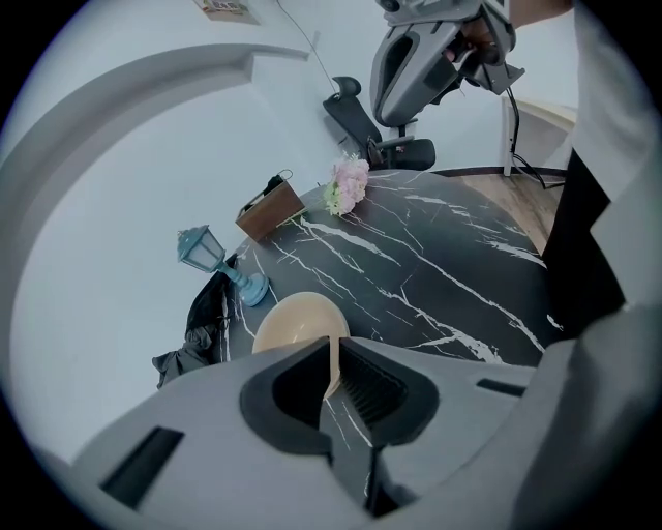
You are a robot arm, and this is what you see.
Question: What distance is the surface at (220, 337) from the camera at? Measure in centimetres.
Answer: roughly 28 centimetres

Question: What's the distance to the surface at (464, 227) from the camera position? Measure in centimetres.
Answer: roughly 19 centimetres

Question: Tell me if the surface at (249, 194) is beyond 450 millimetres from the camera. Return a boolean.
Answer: true

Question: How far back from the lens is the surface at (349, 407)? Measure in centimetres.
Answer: roughly 13 centimetres

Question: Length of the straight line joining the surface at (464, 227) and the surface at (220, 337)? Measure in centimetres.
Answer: roughly 51 centimetres

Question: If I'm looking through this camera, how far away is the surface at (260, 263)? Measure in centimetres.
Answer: roughly 39 centimetres

